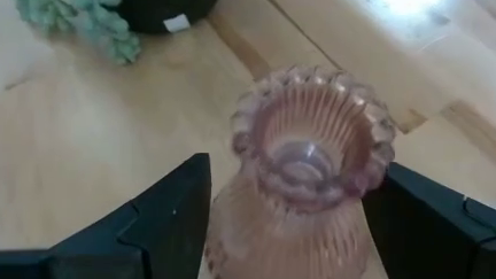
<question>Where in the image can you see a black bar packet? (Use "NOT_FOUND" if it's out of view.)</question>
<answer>NOT_FOUND</answer>
<question>Depth to the pink holder seen at (296, 193), please. (Use "NOT_FOUND" if it's out of view.)</question>
<answer>approx. 3.3 in</answer>
